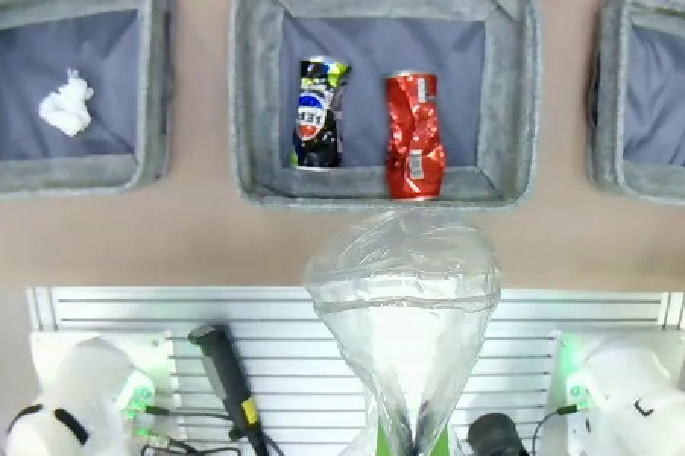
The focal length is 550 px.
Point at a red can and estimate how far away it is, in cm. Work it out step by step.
Location: (415, 155)
Endpoints: (415, 71), (417, 199)
Apparent size = √((417 − 415)² + (199 − 71)²) = 128 px
True size ≈ 12.4 cm
Distance from the camera = focal length × true size ÷ apparent size = 550 × 12.4 ÷ 128 = 53.3 cm
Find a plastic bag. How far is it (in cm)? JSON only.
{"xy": [398, 323], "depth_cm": 13.5}
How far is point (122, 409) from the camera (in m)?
0.714
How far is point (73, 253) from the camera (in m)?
0.578
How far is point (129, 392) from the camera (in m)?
0.735
